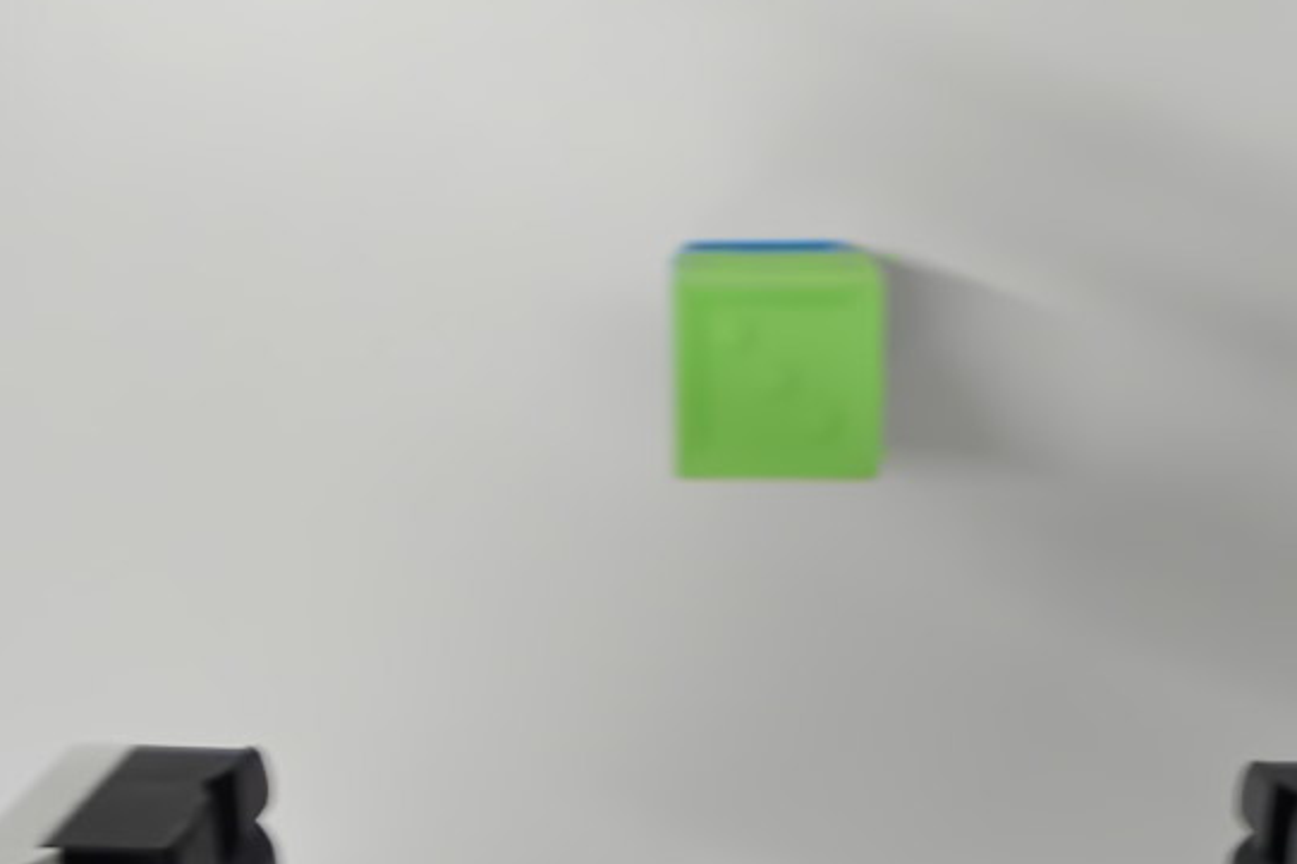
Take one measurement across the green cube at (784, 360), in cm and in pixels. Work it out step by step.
Physical size ≈ 5.2 cm
Edges: (676, 360), (881, 360)
Apparent size = 881 − 676 = 205 px
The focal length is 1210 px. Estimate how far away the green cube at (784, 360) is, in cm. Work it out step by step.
Distance from the camera = focal length × physical size / apparent size = 1210 × 5.2 / 205 = 30.7 cm
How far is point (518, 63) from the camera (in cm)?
38.3
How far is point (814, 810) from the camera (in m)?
0.457
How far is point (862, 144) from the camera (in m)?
0.389
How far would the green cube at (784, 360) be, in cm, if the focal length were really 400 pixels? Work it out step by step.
Distance from the camera = focal length × physical size / apparent size = 400 × 5.2 / 205 = 10.1 cm
